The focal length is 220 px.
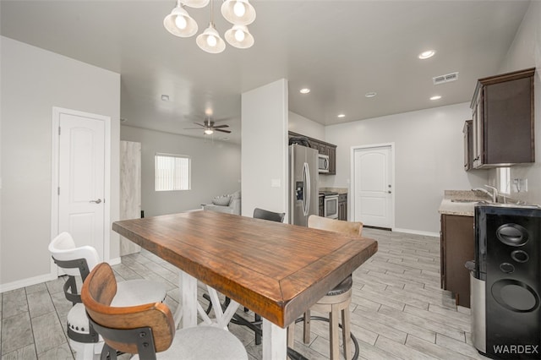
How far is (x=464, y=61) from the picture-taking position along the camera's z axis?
2.99 meters

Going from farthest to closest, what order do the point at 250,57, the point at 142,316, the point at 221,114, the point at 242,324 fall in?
1. the point at 221,114
2. the point at 250,57
3. the point at 242,324
4. the point at 142,316

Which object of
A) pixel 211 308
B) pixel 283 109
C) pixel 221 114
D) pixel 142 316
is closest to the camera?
pixel 142 316

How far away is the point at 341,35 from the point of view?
97.7 inches

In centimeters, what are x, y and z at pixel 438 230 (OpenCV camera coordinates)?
(359, 107, 479)

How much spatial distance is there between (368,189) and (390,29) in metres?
4.13

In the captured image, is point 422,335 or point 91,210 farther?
point 91,210

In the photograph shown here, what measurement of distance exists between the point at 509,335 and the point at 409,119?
15.4ft

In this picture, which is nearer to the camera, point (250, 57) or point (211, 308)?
point (211, 308)

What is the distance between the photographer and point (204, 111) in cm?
537

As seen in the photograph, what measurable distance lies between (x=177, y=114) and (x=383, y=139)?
510 centimetres

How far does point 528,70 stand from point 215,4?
2.77 metres

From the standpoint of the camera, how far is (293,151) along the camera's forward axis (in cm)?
368

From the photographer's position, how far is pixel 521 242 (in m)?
1.47

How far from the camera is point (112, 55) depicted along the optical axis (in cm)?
289

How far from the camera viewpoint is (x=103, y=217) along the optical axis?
10.4ft

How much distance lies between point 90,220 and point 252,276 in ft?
10.9

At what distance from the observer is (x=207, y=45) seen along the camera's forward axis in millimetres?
1690

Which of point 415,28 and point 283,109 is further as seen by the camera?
point 283,109

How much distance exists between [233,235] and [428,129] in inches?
210

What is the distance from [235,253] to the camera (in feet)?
3.42

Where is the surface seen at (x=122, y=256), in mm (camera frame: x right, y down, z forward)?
(-2397, 1236, 3619)

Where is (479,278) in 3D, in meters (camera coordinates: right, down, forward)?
(1.49, 0.70, 1.59)
